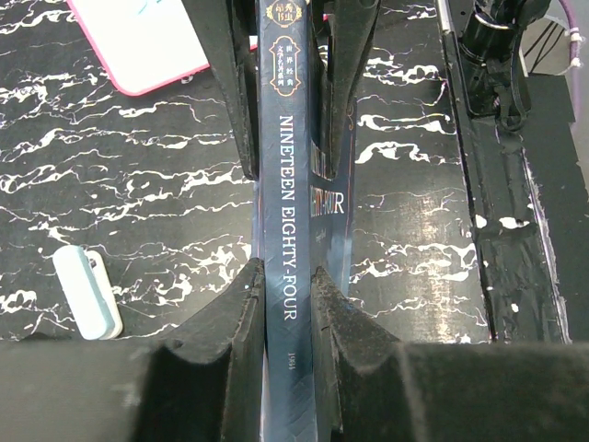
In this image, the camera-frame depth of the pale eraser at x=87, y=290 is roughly 16.2 in.
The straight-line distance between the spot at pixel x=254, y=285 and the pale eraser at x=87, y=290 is 14.3 in.
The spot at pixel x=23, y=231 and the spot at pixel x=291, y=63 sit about 19.9 in from each other.
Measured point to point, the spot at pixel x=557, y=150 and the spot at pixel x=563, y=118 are 1.7 in apart.
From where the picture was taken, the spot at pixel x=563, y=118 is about 17.7 in away.
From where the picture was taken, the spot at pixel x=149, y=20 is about 19.2 in away.
